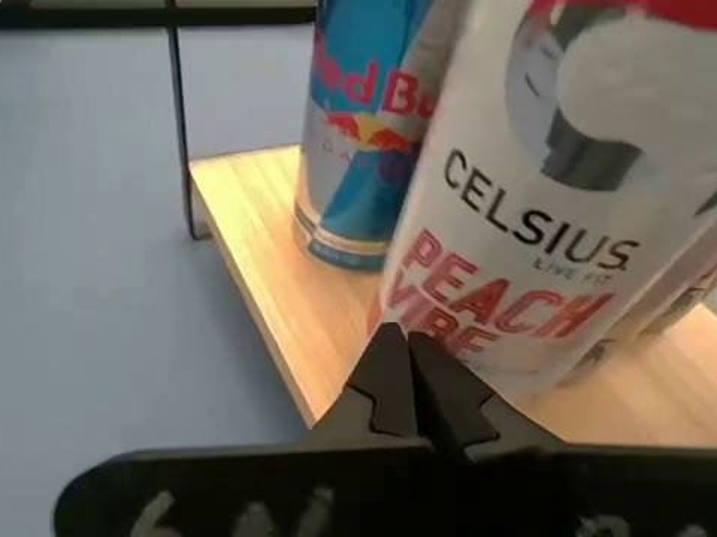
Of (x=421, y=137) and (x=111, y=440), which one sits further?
(x=111, y=440)

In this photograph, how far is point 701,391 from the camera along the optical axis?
0.190 metres

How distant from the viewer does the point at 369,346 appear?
92 millimetres

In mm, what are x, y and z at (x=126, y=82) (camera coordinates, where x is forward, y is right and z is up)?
(340, -163, 130)

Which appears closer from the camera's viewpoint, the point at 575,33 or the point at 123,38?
the point at 575,33

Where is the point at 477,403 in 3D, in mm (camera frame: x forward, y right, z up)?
(70, 17, -20)

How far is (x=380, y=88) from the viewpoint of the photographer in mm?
139

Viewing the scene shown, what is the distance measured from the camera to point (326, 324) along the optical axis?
0.180 m

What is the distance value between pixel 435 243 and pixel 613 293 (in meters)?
0.036

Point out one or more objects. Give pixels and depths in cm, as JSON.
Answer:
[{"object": "blue can", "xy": [363, 134], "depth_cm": 15.1}]

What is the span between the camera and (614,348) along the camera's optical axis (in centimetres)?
16.4

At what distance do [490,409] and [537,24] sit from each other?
55 millimetres

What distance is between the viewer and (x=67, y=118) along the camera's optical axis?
11.89 inches

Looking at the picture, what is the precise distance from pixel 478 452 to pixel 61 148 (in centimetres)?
30.7

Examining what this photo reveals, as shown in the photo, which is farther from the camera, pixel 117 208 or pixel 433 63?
pixel 117 208

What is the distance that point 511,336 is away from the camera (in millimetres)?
104

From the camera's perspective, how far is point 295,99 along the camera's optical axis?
36.6 centimetres

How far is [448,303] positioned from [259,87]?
0.316 metres
